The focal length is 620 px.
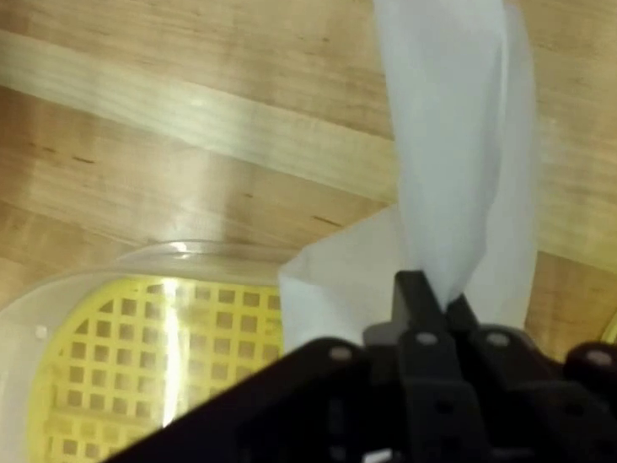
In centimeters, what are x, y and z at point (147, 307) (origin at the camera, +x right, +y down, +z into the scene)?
(-7.0, 3.3, 26.7)

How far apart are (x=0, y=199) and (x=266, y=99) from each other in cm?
13.8

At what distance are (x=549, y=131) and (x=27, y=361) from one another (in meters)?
0.25

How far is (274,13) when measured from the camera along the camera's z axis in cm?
27.4

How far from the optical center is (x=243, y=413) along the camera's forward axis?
9.8cm

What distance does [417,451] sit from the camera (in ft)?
0.27

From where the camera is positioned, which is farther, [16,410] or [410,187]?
[16,410]

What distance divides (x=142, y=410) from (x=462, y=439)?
0.22 m

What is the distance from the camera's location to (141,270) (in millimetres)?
277

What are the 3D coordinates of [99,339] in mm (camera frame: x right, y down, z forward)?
(-92, 47, 271)

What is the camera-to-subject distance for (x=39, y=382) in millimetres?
276

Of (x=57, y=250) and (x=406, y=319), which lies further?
(x=57, y=250)

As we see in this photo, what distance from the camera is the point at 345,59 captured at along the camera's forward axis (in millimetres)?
268

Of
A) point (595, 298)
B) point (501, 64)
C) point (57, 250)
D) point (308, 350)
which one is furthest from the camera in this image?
point (57, 250)

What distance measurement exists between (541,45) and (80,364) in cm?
23.7

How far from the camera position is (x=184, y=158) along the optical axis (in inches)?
11.08

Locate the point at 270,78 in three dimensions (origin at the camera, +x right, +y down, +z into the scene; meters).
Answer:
(-0.016, -0.067, 0.274)

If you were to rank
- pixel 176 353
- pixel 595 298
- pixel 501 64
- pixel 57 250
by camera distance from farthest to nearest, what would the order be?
pixel 57 250 → pixel 176 353 → pixel 595 298 → pixel 501 64

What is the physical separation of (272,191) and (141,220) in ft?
0.21

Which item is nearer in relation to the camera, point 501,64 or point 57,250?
point 501,64

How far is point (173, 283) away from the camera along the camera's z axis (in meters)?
0.27

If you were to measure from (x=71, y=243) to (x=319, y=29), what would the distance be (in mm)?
150

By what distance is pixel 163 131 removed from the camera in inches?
11.16
